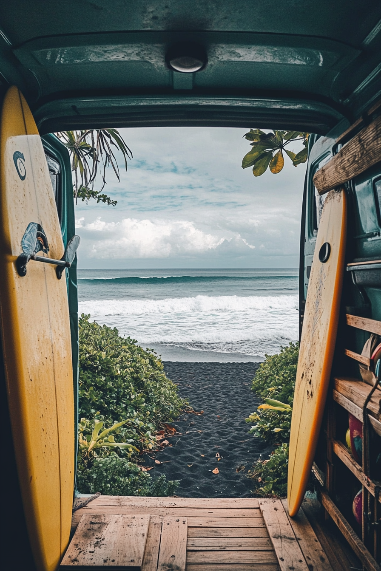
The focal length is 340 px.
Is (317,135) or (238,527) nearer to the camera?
(238,527)

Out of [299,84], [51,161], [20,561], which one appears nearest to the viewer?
[20,561]

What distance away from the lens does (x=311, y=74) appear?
1806mm

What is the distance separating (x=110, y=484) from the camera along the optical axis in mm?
2887

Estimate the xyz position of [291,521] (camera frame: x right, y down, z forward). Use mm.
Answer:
(625, 1472, 2141)

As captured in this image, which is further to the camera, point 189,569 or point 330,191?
point 330,191

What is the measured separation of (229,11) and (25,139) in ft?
3.75

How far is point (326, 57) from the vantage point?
1653 millimetres

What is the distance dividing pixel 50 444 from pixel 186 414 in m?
3.72

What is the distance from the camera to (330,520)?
213 cm

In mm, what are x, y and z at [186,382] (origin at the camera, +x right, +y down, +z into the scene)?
(-81, 1935, 6887)

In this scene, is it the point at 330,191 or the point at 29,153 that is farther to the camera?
the point at 330,191

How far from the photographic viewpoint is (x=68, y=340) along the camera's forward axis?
2.19 metres

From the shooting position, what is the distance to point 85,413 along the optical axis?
4.03 metres

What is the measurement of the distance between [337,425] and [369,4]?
205 centimetres

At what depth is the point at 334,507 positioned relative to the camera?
1.93 metres

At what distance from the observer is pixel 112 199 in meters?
5.82

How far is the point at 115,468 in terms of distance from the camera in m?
3.08

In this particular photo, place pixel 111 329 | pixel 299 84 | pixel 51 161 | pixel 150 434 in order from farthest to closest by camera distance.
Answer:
pixel 111 329 → pixel 150 434 → pixel 51 161 → pixel 299 84

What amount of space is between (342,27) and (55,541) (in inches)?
107

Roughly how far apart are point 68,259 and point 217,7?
1.48 meters

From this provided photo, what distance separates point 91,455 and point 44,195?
2.57 meters

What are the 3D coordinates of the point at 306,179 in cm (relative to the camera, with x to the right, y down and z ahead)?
(95, -87, 281)
